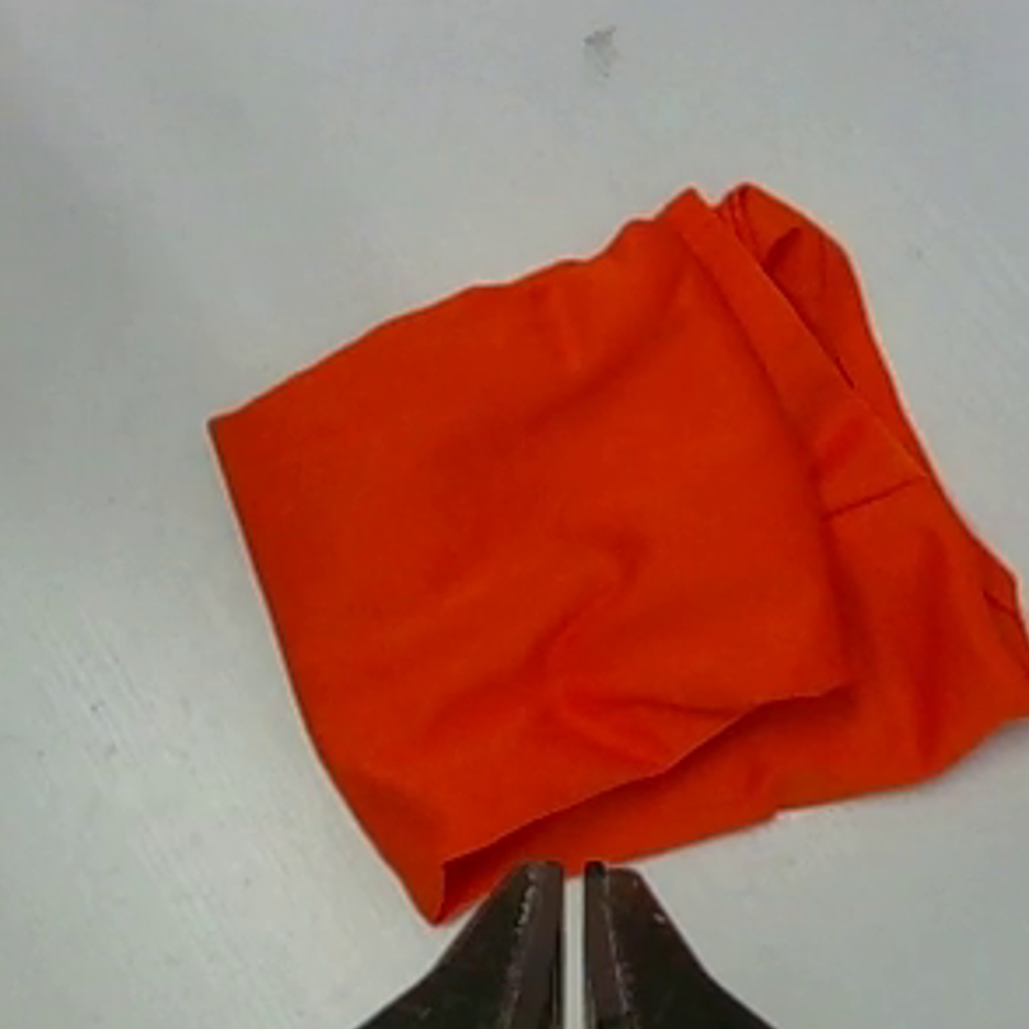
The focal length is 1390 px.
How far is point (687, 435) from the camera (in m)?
0.452
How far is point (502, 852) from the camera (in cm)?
45.7
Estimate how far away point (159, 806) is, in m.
0.492
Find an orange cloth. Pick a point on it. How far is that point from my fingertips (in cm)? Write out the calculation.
Where the fingertips would meet: pixel (569, 894), depth ~ 14.9 cm
Orange cloth: pixel (624, 575), depth ~ 45.0 cm
Ahead = object depth - fingertip depth = 45.0 - 14.9 = 30.1 cm
Right of the fingertips ~ 1.8 cm
Down from the fingertips ~ -6.2 cm
Total distance = sqrt(ahead**2 + right**2 + down**2) = sqrt(30.1**2 + 1.8**2 + (-6.2)**2) = 30.8 cm
